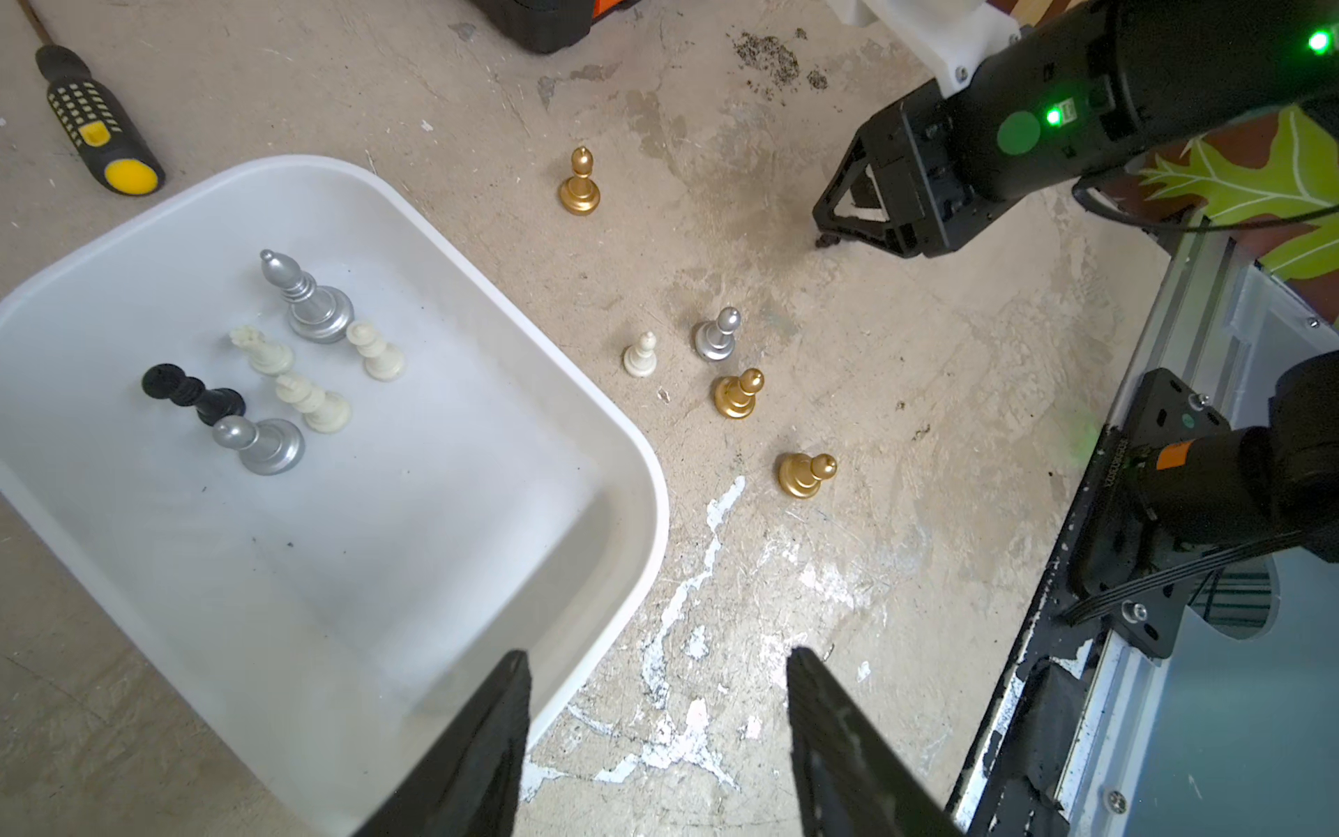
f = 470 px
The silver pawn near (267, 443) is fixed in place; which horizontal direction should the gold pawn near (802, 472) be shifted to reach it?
left
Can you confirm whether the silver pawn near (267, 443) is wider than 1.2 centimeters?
yes
